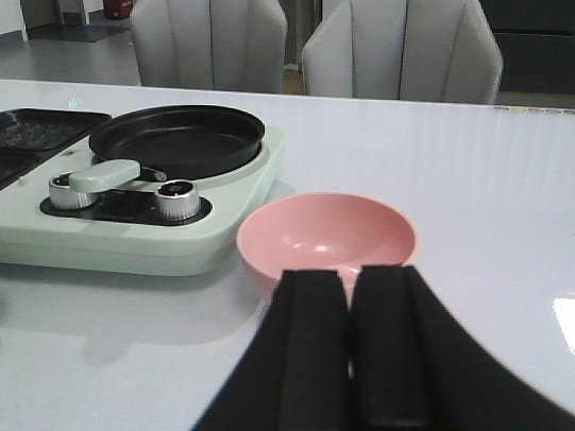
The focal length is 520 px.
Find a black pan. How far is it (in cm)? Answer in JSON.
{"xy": [175, 141], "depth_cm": 55.2}
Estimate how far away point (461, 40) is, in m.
1.26
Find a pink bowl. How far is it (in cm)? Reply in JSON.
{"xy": [320, 229], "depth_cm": 43.9}
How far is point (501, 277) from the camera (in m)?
0.44
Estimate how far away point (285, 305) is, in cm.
9.8
